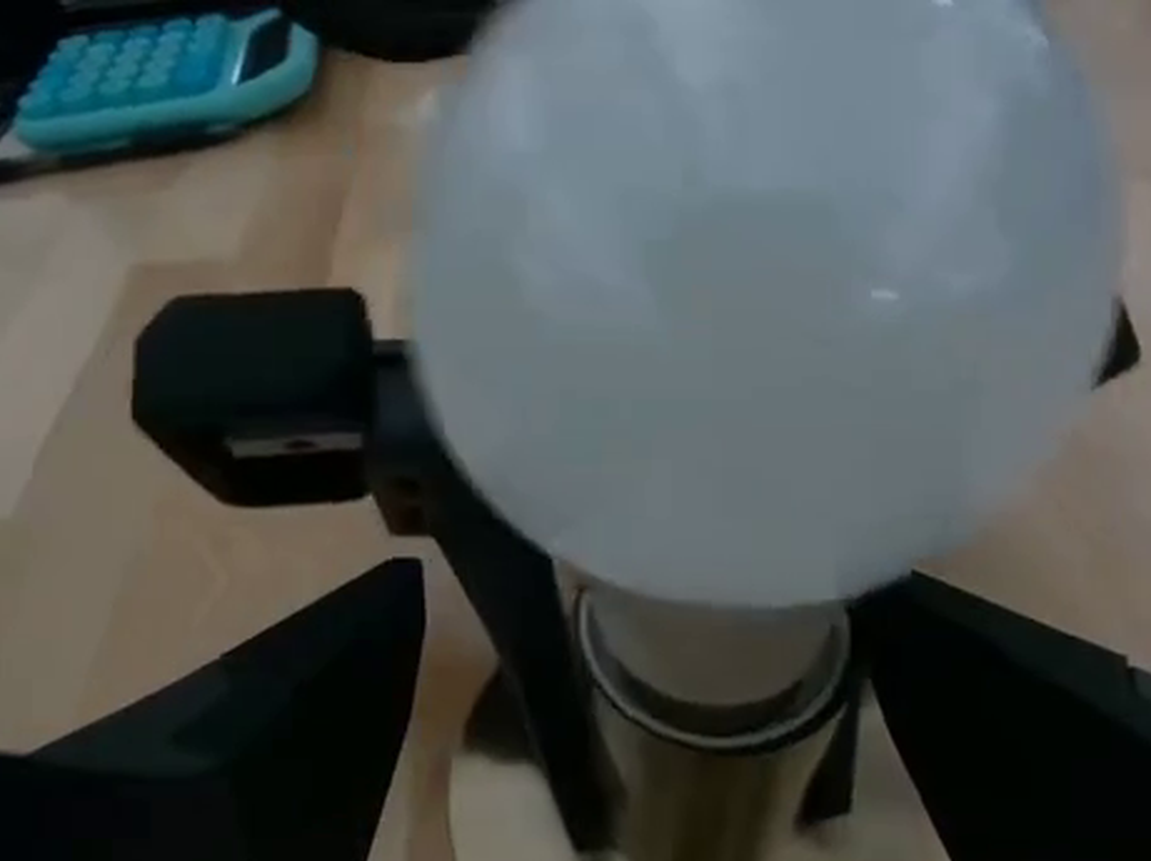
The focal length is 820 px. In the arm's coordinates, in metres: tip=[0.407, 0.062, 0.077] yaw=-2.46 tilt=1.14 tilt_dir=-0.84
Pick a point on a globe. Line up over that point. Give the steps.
Globe: at (755, 298)
Going straight down, the gripper lands at: (649, 828)
Gap right in the picture: about 0.009 m
Gap up in the picture: about -0.015 m (measured parallel to the ground, though from here the point appears above the landing spot)
Picture right, in the arm's axes = (cos(yaw), sin(yaw)) = (cos(-2.46), sin(-2.46)) = (-0.777, -0.630)
Picture up, in the arm's axes = (-sin(yaw), cos(yaw)) = (0.630, -0.777)
Move = gap right * picture right + gap up * picture up = 0.009 * (-0.777, -0.630) + (-0.015) * (0.630, -0.777) = (-0.016, 0.006) m
Target = tip + move = (0.407, 0.062) + (-0.016, 0.006) = (0.391, 0.068) m
Distance to move = sqrt((-0.016)^2 + 0.006^2) = 0.017 m
Lined up to begin with (within 0.02 m)? 0.017 < 0.02, so yes
